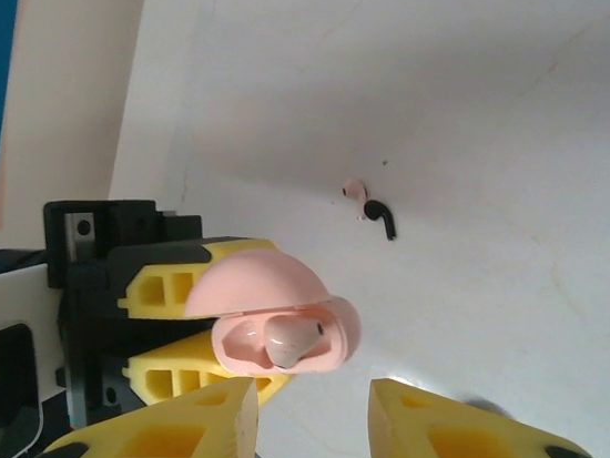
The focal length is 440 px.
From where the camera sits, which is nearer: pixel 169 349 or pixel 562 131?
pixel 169 349

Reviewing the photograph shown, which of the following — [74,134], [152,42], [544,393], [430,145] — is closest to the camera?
[544,393]

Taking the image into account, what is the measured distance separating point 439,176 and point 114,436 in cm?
26.3

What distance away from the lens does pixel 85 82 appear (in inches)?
25.33

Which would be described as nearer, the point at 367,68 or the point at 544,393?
the point at 544,393

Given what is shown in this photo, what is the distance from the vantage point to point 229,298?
12.2 centimetres

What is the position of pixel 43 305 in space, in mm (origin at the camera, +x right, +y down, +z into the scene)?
(-103, 30, 169)

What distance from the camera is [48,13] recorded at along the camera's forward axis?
1.937ft

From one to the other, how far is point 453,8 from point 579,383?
0.243m

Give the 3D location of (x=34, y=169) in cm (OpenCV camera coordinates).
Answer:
(-38.8, -8.6, 62.3)

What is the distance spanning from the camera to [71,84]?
24.83 inches

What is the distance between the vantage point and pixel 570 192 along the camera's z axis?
0.237 meters

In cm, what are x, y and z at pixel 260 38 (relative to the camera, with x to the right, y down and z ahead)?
(-4.4, -18.6, 42.6)

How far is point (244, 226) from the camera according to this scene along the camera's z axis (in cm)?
42.3

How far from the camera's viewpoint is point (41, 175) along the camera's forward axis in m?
0.630

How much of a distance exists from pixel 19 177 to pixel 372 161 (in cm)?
53.7

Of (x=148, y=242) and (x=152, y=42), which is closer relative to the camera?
(x=148, y=242)

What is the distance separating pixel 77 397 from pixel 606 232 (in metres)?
0.260

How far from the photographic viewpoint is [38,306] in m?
0.167

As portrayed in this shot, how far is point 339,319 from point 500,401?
0.182 m

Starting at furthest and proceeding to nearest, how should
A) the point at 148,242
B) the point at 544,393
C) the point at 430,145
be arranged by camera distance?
1. the point at 430,145
2. the point at 544,393
3. the point at 148,242

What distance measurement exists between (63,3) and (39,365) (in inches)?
23.99

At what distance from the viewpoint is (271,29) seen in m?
0.416
